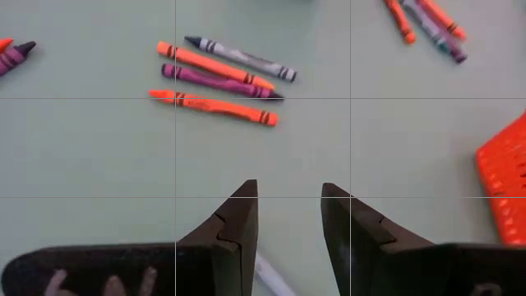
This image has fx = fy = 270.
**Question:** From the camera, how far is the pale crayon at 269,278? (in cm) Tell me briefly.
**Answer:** 14.6 cm from the camera.

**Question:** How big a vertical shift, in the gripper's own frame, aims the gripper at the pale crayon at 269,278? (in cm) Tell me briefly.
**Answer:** You need 6.2 cm down.

